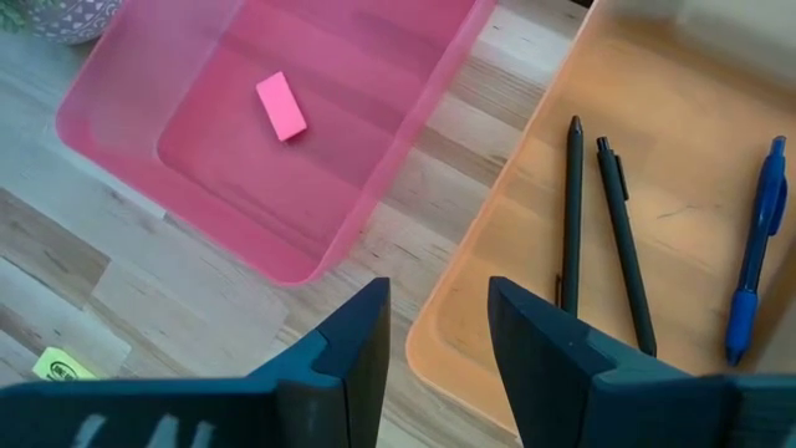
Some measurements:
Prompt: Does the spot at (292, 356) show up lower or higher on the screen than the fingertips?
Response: Lower

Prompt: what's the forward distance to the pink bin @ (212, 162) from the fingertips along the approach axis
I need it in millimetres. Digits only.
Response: 199

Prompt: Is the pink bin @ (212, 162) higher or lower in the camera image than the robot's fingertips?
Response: Higher

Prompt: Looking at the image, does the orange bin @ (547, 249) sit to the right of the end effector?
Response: Yes

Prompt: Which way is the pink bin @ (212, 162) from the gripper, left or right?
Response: left

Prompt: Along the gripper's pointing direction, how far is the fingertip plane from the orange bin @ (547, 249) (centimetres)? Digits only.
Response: 14.8

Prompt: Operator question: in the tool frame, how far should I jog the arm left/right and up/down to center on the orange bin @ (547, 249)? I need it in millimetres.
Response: 84 right and 53 down

